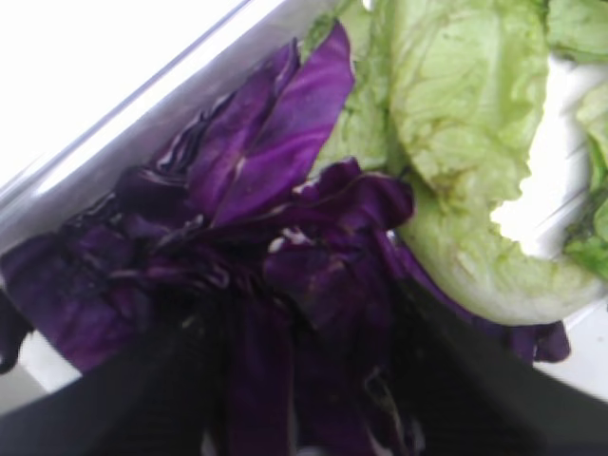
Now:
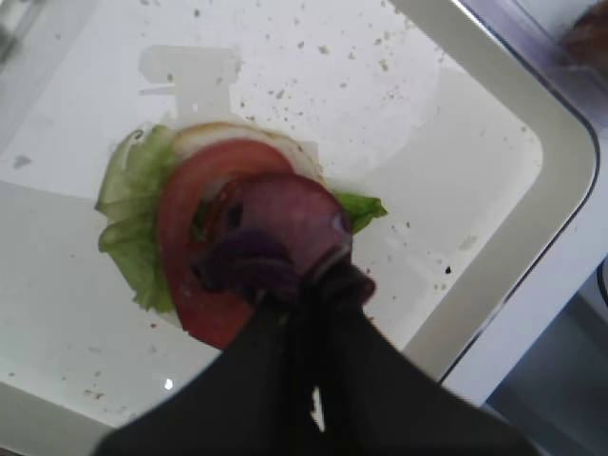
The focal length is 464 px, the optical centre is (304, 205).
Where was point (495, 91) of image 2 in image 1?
out of view
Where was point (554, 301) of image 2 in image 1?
out of view
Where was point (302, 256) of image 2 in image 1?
moved
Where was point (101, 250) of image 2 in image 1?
out of view
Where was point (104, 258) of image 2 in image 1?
out of view
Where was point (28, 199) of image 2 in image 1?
out of view
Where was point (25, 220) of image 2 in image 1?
out of view
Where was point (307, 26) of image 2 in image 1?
out of view
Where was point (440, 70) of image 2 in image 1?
out of view
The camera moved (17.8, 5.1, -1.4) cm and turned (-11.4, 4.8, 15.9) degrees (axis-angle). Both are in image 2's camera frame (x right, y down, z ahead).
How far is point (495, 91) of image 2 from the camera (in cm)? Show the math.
Match in image 1: out of view, so can't triangulate
Estimated depth ≈ 21.5 cm
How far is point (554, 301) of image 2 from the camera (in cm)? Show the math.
Match in image 1: out of view, so can't triangulate
Estimated depth ≈ 26.2 cm
